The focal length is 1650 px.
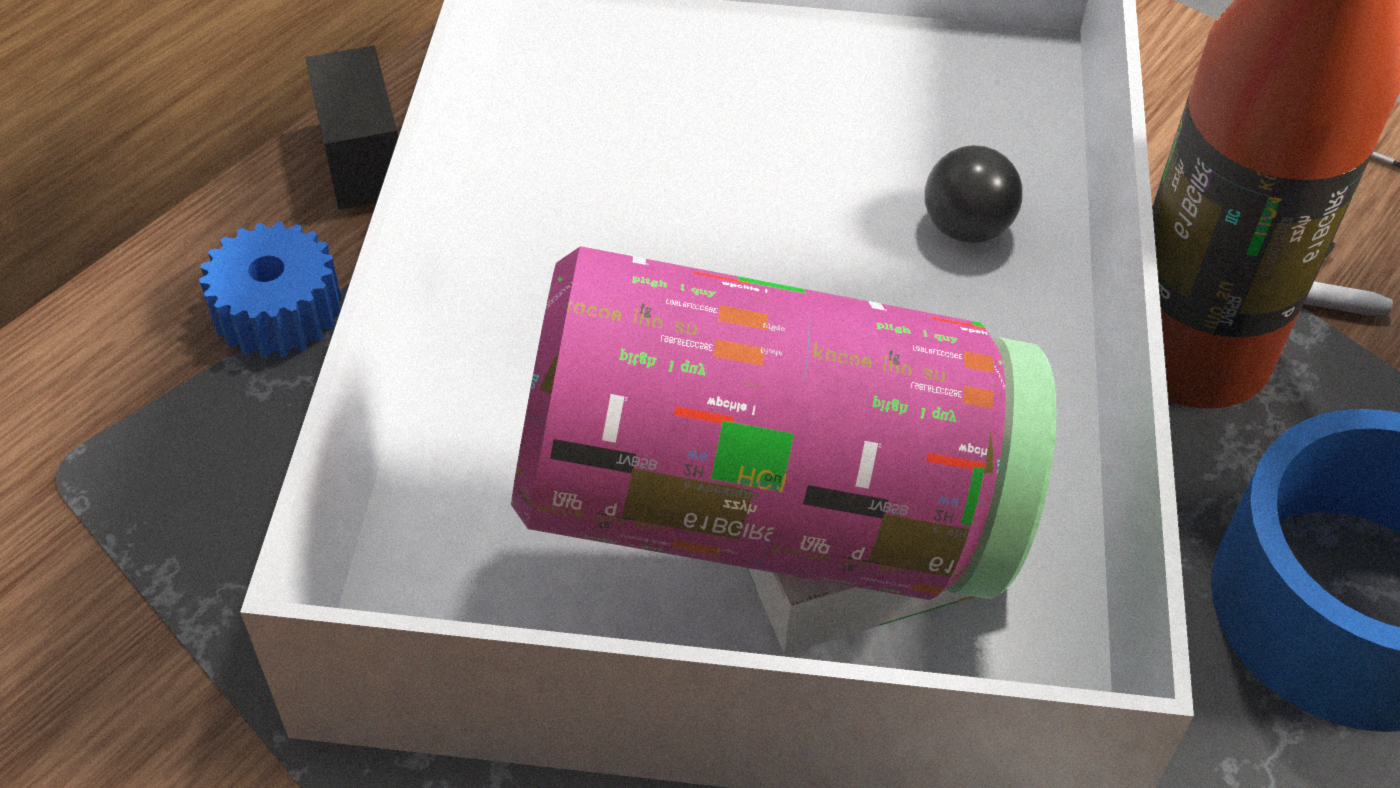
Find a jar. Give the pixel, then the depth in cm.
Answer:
(783, 429), 44.7 cm

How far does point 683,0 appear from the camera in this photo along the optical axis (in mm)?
738

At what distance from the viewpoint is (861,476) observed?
44.9 cm

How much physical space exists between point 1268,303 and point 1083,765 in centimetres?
18.3

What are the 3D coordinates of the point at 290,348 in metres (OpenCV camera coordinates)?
(-0.152, -0.017, 0.611)

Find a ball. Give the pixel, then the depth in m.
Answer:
(973, 194), 0.619 m

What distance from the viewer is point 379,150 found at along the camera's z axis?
640 mm

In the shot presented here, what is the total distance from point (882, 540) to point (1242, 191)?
172 millimetres

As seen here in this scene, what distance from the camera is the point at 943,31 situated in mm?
728

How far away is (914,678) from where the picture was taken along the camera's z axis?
44.5cm

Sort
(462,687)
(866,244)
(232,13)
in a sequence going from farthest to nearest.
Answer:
(232,13), (866,244), (462,687)

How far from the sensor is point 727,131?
2.247 ft

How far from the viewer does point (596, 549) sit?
55.5 centimetres

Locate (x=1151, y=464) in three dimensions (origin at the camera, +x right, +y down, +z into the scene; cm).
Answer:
(13.7, 2.1, 50.0)

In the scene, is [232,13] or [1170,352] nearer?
[1170,352]

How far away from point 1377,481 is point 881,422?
209 millimetres

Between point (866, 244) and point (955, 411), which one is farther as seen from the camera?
point (866, 244)

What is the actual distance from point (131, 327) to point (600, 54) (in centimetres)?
23.0

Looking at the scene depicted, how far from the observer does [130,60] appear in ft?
2.929
